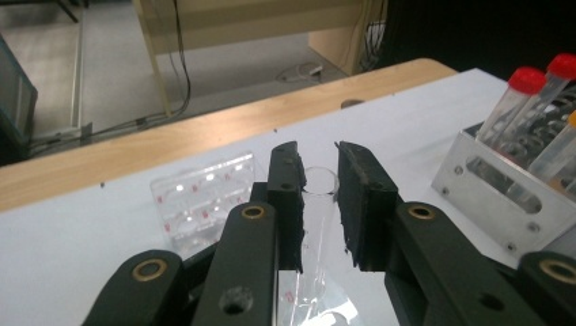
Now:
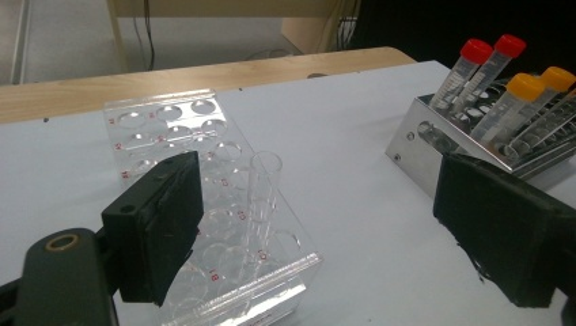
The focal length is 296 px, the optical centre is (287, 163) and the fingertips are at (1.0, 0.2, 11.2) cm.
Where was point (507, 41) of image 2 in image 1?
[562, 62]
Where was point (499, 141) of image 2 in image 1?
[566, 175]
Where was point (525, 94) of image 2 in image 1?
out of view
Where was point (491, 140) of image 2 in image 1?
[555, 175]
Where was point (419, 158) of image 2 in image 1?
[470, 193]
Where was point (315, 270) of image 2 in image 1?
out of view
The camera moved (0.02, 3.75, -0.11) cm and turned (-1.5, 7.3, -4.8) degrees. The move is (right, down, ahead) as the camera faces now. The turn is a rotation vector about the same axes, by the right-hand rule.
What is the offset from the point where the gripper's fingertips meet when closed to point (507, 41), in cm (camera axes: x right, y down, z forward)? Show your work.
Same point in image 1: (562, 62)
Lens distortion: small
With the camera's turn undone = (562, 62) rotated by (1.5, -7.3, 4.8) degrees = (507, 84)
Disparity in y = 84 − 41 = 43 px
Pixels from centre = 84 − 163 = -79 px
Depth = (focal length × move down − pixels from centre × move ahead) ÷ disparity = (296 × 3.75 − (-79) × (-0.11)) ÷ 43 = (1110 − 8.69) ÷ 43 = 1101.31 ÷ 43 = 25.6 cm
Right of the camera ≈ 19.2 cm
Down from the camera ≈ -10.7 cm
Offset = (right, down, depth) − fingertips = (19.2, -10.7, 25.6) − (1.0, 0.2, 11.2) = (18.2, -10.9, 14.4) cm
Between the fingers? no
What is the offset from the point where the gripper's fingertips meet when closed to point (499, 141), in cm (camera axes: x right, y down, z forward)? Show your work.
Same point in image 1: (566, 175)
Lens distortion: small
With the camera's turn undone = (566, 175) rotated by (1.5, -7.3, 4.8) degrees = (500, 186)
Disparity in y = 186 − 141 = 45 px
Pixels from centre = 186 − 163 = 23 px
Depth = (focal length × move down − pixels from centre × move ahead) ÷ disparity = (296 × 3.75 − 23 × (-0.11)) ÷ 45 = (1110 − (-2.53)) ÷ 45 = 1112.53 ÷ 45 = 24.7 cm
Right of the camera ≈ 17.9 cm
Down from the camera ≈ -1.8 cm
Offset = (right, down, depth) − fingertips = (17.9, -1.8, 24.7) − (1.0, 0.2, 11.2) = (16.9, -2.0, 13.5) cm
Between the fingers? no
